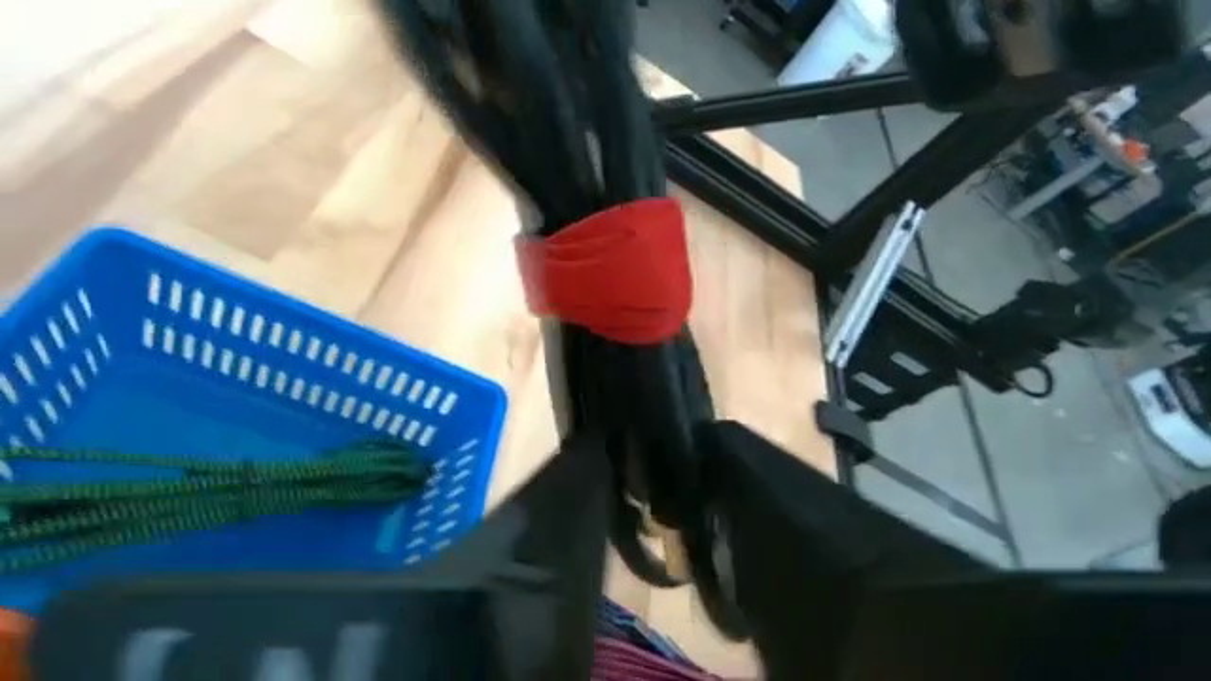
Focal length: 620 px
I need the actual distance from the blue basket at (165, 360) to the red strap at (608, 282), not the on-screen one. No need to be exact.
24 cm

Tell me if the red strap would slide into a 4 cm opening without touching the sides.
Yes

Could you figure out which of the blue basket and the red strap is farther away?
The blue basket

